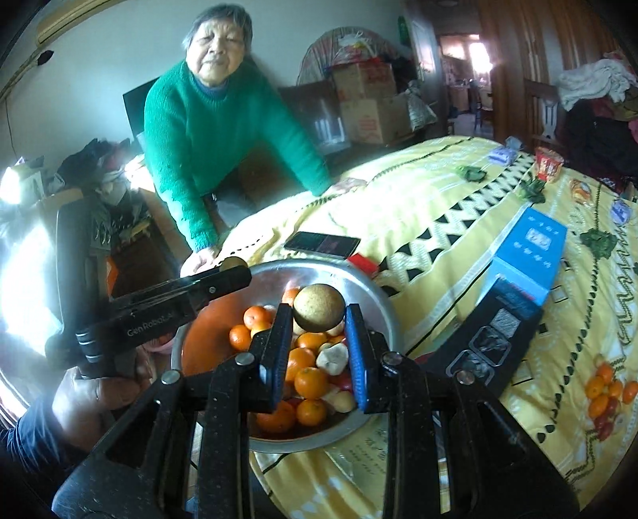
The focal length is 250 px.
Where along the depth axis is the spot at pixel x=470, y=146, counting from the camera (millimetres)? 833 mm
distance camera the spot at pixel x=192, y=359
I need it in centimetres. 25.4 cm
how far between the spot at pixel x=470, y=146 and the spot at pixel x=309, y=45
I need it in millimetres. 1248 mm
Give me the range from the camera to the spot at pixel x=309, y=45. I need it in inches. 47.5 in
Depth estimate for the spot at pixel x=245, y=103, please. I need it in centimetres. 54.9 cm
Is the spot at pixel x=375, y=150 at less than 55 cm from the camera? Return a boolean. false
